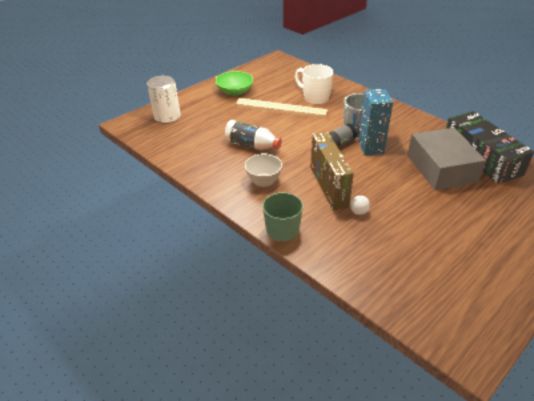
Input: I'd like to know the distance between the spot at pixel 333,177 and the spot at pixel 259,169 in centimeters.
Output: 22cm
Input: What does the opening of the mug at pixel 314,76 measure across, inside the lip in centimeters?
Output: 9cm
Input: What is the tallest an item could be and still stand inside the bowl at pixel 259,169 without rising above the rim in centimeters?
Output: 4cm
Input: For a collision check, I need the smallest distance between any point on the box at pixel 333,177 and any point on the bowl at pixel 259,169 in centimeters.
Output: 8cm
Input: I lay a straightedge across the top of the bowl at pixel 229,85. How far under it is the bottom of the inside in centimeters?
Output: 3cm
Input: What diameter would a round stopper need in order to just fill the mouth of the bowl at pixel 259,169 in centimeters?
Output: 9cm
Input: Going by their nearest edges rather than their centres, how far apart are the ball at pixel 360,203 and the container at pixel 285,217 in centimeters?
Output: 12cm
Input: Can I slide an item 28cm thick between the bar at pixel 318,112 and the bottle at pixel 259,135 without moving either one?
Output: no
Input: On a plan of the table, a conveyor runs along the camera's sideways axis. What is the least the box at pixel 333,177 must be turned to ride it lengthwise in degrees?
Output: 76°
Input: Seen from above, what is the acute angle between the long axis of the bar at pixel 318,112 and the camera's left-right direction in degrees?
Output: 15°
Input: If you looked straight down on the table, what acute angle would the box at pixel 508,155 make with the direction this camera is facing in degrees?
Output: 23°
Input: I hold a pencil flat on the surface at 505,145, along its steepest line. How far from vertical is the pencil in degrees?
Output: 90°
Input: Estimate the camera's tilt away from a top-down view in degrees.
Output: 50°
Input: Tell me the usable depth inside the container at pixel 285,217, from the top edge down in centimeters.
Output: 6cm
